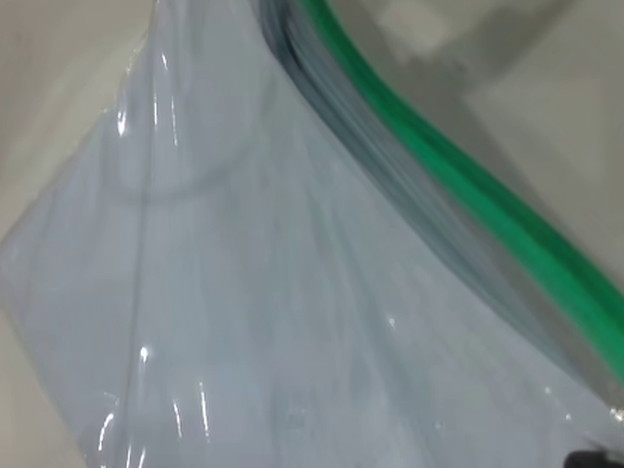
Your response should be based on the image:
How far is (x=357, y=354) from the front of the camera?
0.813ft

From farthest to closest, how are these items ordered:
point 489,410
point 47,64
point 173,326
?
1. point 47,64
2. point 173,326
3. point 489,410

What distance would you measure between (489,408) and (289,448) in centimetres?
6.2

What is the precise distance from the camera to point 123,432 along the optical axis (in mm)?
287

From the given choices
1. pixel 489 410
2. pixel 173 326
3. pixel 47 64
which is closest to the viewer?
pixel 489 410

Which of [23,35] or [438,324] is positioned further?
[23,35]

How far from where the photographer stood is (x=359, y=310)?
0.25m

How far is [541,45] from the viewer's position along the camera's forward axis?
280mm

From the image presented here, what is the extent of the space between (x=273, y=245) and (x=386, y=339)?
0.05m

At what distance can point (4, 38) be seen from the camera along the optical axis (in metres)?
0.44

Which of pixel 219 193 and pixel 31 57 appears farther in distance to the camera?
pixel 31 57

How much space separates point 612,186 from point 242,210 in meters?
0.11

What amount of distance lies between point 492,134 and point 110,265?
0.468 feet

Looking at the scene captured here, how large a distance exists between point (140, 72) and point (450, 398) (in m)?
0.18

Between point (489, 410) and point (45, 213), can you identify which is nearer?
point (489, 410)

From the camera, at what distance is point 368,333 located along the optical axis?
0.25 metres

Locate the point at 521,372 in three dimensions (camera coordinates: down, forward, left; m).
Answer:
(0.037, 0.228, -0.056)

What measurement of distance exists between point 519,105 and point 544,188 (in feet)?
0.10

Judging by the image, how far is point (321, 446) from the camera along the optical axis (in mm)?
245

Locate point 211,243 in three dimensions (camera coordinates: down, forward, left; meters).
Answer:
(0.003, 0.288, 0.034)

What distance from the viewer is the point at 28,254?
1.128ft

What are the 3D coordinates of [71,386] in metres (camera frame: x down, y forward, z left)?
(0.056, 0.311, 0.088)

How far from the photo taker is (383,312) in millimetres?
247
